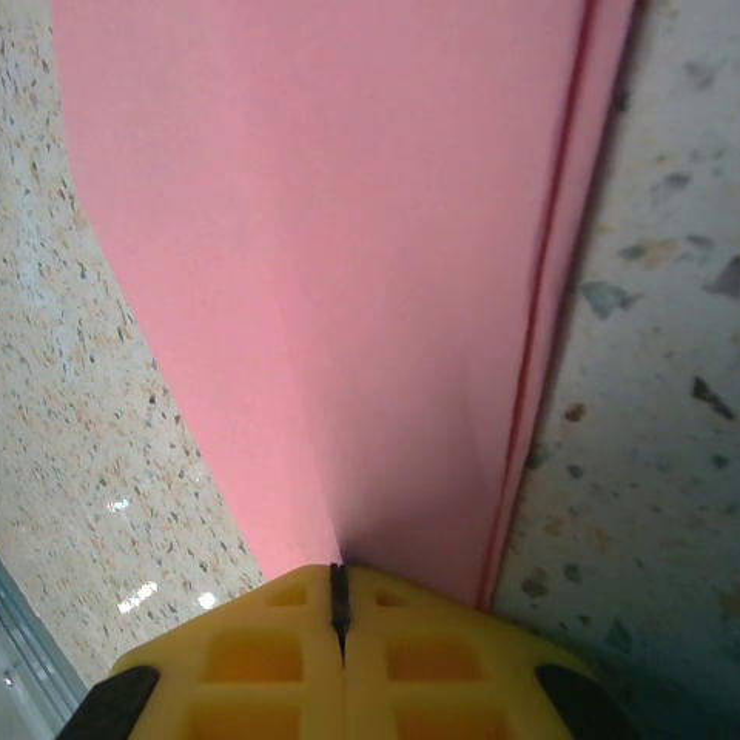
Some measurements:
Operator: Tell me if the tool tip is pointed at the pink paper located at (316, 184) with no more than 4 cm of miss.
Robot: Nope
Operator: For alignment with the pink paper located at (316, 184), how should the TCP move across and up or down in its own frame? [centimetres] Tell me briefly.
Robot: It's 0.4 cm left and 6.1 cm up.
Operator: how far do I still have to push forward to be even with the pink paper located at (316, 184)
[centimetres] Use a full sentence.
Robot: Along the tool axis, the pink paper located at (316, 184) sits beyond the tool tip by 0.6 cm.
